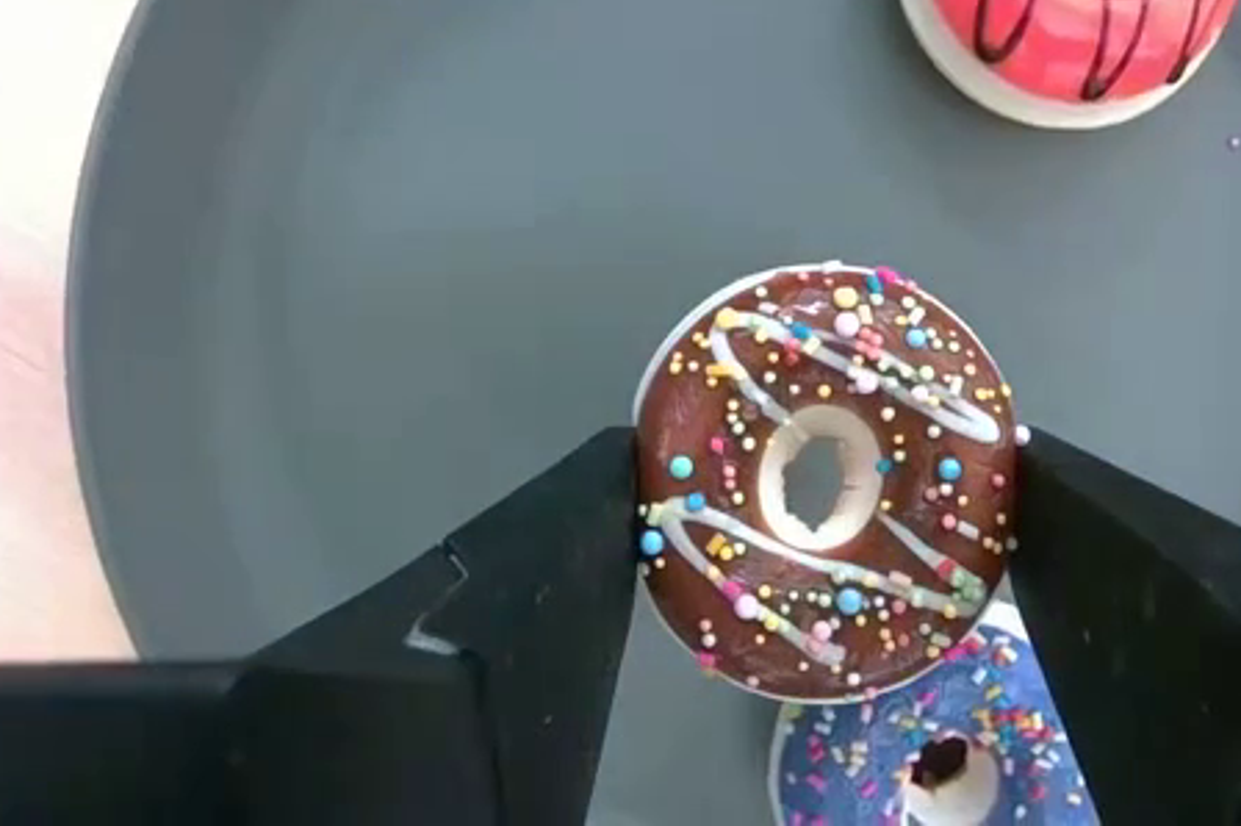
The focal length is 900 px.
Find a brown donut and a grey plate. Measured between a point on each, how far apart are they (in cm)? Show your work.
Brown donut: pixel (821, 608), depth: about 9.7 cm
Grey plate: pixel (524, 87), depth: about 12.6 cm
Difference across the image: about 7.5 cm
Depth difference = 12.6 - 9.7 = 2.9 cm
Distance = sqrt(difference across the image^2 + depth difference^2) = sqrt(7.5^2 + 2.9^2) = 8.0 cm
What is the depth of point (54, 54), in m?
0.12
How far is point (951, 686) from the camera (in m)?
0.12
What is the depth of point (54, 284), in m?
0.12
